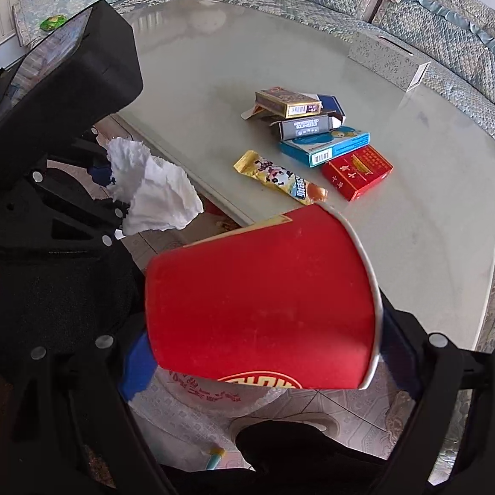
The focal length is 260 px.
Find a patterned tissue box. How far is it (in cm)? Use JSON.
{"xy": [397, 63], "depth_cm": 50.5}
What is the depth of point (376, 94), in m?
0.49
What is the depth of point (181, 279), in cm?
8.8
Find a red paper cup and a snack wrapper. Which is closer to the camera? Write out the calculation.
Red paper cup: pixel (273, 303), depth ≈ 8.5 cm
Snack wrapper: pixel (276, 177), depth ≈ 28.8 cm
Comparison: 8.5 < 28.8
Answer: red paper cup
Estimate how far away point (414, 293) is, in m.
0.27
